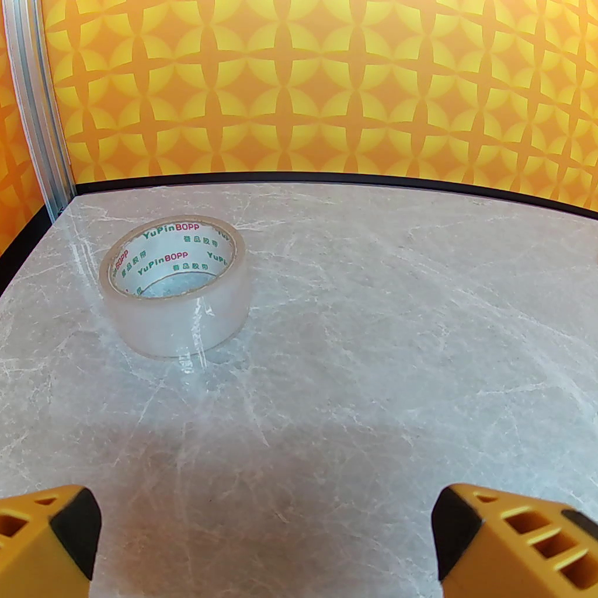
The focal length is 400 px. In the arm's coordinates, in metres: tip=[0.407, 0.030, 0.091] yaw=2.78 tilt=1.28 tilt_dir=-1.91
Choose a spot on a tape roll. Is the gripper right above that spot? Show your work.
Tape roll: pixel (166, 252)
Spot straight below the gripper: (250, 555)
Offset right in the image ≈ -0.056 m
Offset up in the image ≈ 0.198 m
Image right, in the arm's axes = (cos(yaw), sin(yaw)) = (cos(2.78), sin(2.78)) = (-0.935, 0.354)
Image up, in the arm's axes = (-sin(yaw), cos(yaw)) = (-0.354, -0.935)
Move = offset right × image right + offset up × image up = -0.056 × (-0.935, 0.354) + 0.198 × (-0.354, -0.935) = (-0.018, -0.205) m
Goal = tip + move = (0.407, 0.030) + (-0.018, -0.205) = (0.389, -0.175) m
Distance to move = √((-0.018)² + (-0.205)²) = 0.206 m
Lined up (within 0.02 m)? 0.206 ≥ 0.02, so no
